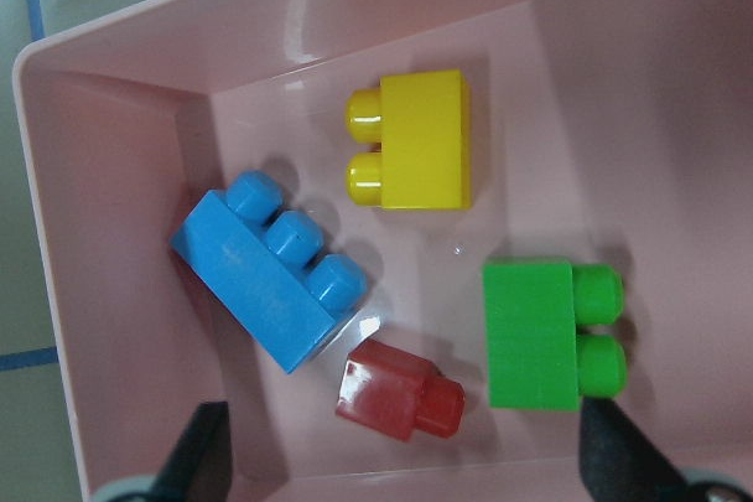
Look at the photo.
Query: From this vantage point, how far off is the green block @ (x=545, y=365)?
Result: 247 millimeters.
Query: How far past the fingertips, in the pointing direction, is the yellow block @ (x=415, y=114)?
Result: 112 millimeters.
Query: My fingers vs the green block @ (x=545, y=365): how far apart, left to right?
Result: Right by 68 millimeters.
Query: Which way and how far, horizontally and vertically, to line the fingers up with the yellow block @ (x=415, y=114)?
Result: Right by 13 millimeters, up by 90 millimeters.
Query: What is the depth value of the red block @ (x=396, y=393)?
Result: 272 millimeters.
Query: I'd like the distance from the camera to the blue block @ (x=250, y=260).
Result: 284 millimeters.
Query: Which direction, left or right, aligns the end effector with the blue block @ (x=250, y=260)?
Result: Left.
Query: In this camera frame, is the blue block @ (x=250, y=260) above or below where the gripper is pointing, i.e. should it move up or down?
Result: Up.
